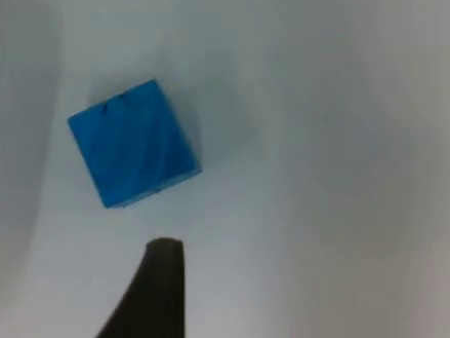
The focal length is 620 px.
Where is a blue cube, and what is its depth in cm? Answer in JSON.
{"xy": [136, 151], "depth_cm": 30.2}
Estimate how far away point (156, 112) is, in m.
0.305
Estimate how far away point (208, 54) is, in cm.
35.8
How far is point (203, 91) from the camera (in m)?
0.354
